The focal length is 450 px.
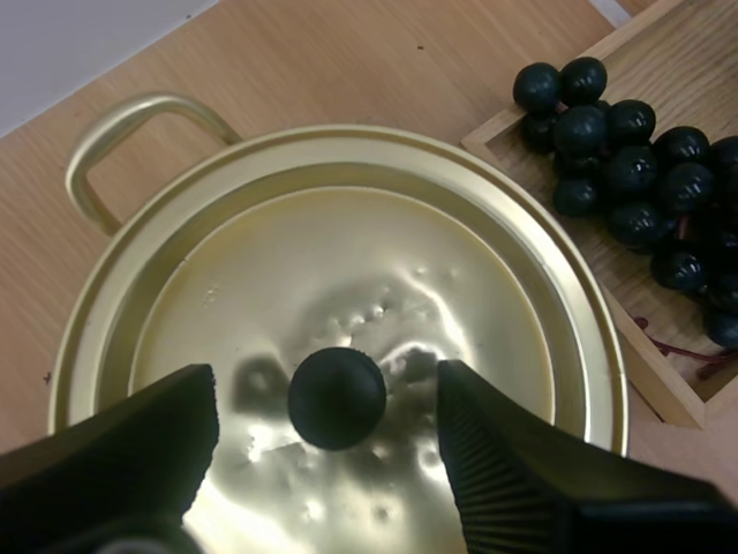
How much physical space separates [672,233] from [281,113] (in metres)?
0.192

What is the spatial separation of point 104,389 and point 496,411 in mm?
119

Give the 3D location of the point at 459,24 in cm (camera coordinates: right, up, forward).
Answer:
(4.5, 13.8, 24.5)

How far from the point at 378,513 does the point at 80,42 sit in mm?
274

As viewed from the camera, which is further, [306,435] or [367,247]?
[367,247]

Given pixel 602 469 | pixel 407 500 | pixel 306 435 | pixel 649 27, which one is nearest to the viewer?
pixel 602 469

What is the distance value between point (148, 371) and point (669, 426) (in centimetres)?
22.5

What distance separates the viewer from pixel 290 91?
235mm

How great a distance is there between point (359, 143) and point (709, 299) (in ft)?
0.528

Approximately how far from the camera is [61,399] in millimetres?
134

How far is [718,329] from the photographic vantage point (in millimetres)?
189

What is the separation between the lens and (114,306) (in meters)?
0.139

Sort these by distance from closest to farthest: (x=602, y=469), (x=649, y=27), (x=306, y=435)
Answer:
(x=602, y=469) < (x=306, y=435) < (x=649, y=27)

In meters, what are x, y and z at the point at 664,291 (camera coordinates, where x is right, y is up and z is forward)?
(0.136, -0.007, 0.211)

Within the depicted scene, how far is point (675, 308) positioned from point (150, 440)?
22.2 centimetres

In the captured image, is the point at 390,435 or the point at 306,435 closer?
the point at 306,435

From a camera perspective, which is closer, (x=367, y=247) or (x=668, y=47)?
(x=367, y=247)

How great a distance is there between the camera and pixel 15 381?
205 millimetres

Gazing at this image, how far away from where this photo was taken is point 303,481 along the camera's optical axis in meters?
0.132

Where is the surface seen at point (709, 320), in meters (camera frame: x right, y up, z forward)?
(0.144, -0.019, 0.192)

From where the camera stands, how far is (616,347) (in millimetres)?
138

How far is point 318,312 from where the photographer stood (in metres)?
0.144

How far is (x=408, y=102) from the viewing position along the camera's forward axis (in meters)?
0.236
